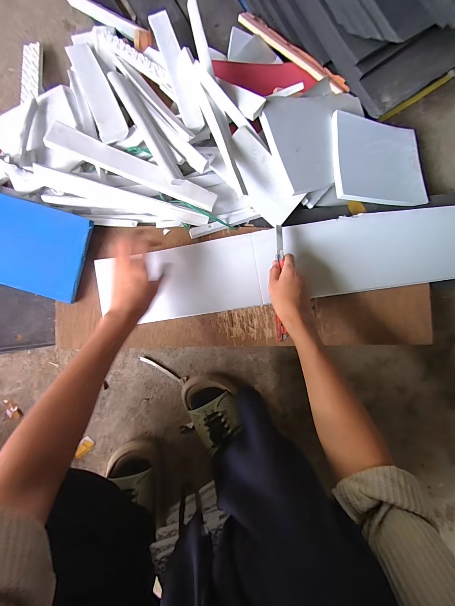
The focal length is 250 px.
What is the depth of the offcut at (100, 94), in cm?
46.1
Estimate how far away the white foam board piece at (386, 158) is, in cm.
49.6
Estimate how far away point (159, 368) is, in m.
0.53
